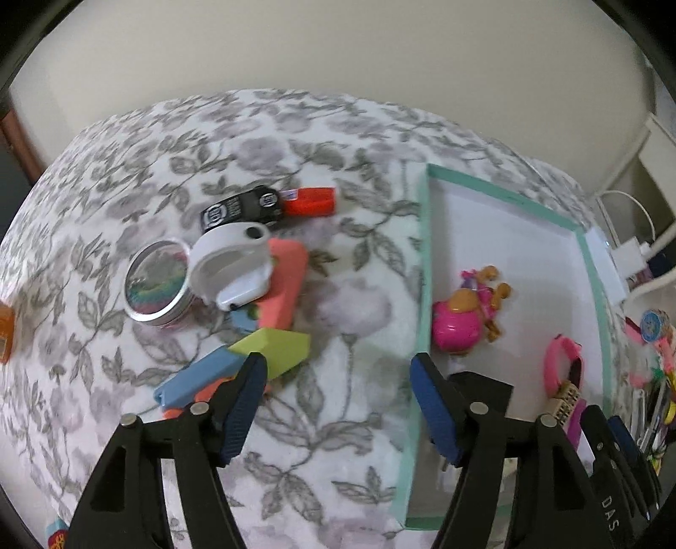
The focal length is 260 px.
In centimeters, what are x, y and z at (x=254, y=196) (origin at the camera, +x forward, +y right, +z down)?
(18.6, -6.4, -7.3)

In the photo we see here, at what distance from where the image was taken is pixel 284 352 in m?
0.15

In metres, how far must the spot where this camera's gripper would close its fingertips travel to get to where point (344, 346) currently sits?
0.04

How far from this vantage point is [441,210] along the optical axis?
22.8 centimetres

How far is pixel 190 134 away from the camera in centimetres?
27.7

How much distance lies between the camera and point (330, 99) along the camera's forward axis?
0.32 metres

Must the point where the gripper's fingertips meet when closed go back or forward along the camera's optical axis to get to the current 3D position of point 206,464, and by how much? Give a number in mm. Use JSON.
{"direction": "back", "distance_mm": 81}

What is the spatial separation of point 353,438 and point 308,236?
15.7cm

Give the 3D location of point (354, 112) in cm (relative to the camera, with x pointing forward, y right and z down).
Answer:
(30.4, 2.5, -25.1)

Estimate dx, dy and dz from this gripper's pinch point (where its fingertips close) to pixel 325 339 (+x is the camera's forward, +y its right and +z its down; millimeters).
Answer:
(45, -7, -1)

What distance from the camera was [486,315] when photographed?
0.16 m

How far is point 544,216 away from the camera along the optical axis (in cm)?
22.5

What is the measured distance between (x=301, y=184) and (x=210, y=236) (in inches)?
5.16

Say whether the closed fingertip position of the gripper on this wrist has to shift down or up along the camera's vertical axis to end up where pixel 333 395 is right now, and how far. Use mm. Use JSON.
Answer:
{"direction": "down", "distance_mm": 34}

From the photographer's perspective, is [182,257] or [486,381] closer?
[486,381]

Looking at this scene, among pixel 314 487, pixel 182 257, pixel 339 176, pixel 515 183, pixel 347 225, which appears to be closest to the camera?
pixel 314 487

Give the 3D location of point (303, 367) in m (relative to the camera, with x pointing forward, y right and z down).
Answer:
(0.166, -0.022, 0.051)

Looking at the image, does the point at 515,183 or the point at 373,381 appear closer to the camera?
the point at 373,381

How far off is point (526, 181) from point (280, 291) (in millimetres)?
368

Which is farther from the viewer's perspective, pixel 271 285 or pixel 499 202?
pixel 499 202

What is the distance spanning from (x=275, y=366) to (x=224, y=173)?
210 mm

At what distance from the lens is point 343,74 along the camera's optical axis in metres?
0.31

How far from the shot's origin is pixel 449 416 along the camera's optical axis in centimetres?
7.1

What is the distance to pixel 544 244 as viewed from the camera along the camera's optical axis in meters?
0.23

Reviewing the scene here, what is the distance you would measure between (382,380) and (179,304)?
0.473ft

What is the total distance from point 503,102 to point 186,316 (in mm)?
523

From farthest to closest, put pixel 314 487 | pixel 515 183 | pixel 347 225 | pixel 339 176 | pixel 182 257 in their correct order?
1. pixel 515 183
2. pixel 339 176
3. pixel 347 225
4. pixel 182 257
5. pixel 314 487
